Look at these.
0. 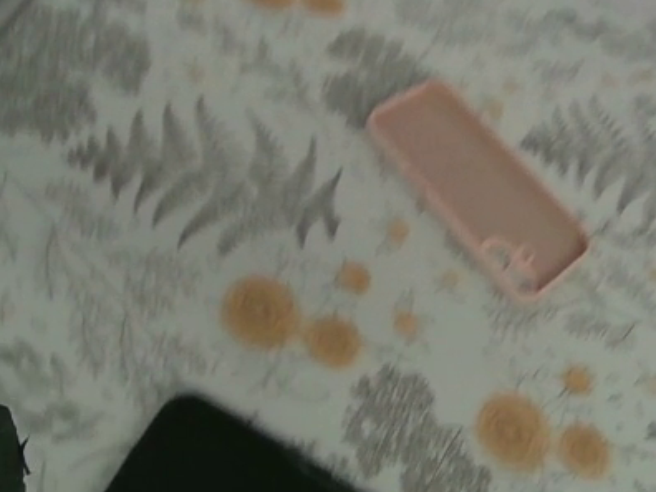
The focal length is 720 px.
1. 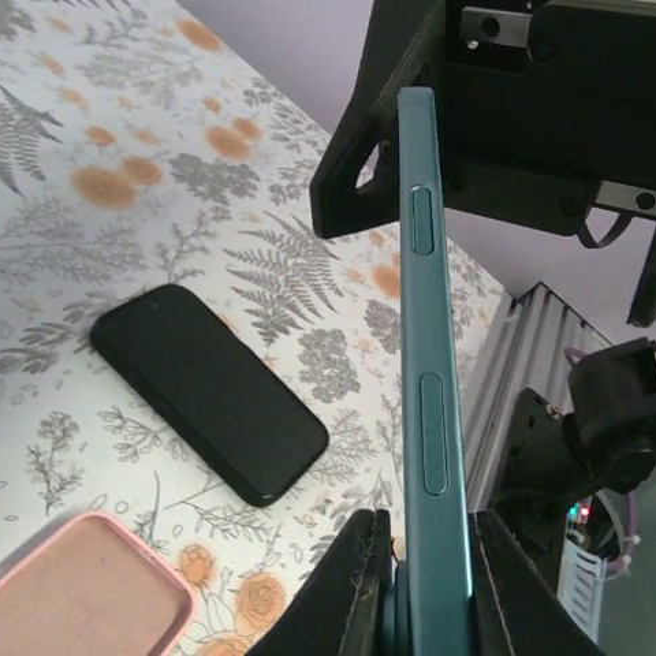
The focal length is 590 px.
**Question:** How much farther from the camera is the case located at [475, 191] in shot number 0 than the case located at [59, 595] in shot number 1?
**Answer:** 18.4 centimeters.

